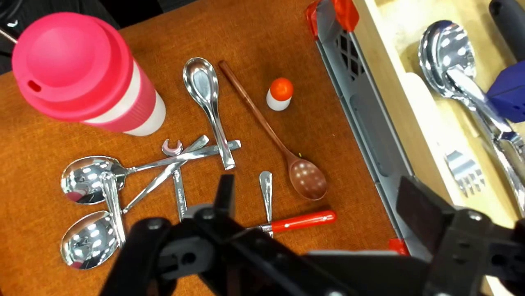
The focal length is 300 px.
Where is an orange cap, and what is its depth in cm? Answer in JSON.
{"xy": [281, 87], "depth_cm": 36.1}
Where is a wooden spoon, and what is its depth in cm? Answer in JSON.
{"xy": [307, 177], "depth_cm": 39.4}
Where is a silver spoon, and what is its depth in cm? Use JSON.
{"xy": [199, 75], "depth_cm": 39.8}
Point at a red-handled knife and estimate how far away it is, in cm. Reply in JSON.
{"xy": [325, 217], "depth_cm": 38.1}
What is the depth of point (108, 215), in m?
0.39
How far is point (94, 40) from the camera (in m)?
0.24
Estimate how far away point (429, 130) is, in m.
0.27
